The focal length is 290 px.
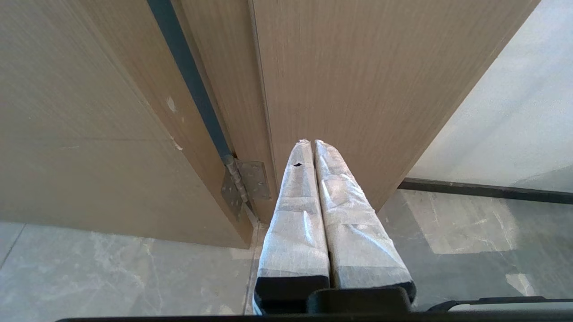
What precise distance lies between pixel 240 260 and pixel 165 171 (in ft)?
1.324

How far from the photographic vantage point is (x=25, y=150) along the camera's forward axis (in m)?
0.337

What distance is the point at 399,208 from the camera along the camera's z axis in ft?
2.470

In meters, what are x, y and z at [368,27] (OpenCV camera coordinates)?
(0.059, -0.100, 0.210)

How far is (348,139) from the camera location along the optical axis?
1.109ft

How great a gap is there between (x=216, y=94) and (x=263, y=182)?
21.1cm

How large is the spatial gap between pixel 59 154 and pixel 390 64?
0.369 m

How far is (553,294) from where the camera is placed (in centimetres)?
64.9

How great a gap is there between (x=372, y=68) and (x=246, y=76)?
117 mm

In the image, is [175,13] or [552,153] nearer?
[175,13]

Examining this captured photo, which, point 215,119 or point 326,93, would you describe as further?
point 215,119

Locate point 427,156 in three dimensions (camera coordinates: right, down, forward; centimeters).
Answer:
(31.4, -2.1, 64.9)

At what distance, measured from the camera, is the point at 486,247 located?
697 millimetres

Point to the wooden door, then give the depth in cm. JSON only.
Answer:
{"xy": [349, 80], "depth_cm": 25.7}

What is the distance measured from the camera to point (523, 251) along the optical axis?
2.265ft

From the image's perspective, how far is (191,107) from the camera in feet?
0.981

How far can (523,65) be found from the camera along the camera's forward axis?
41.0cm
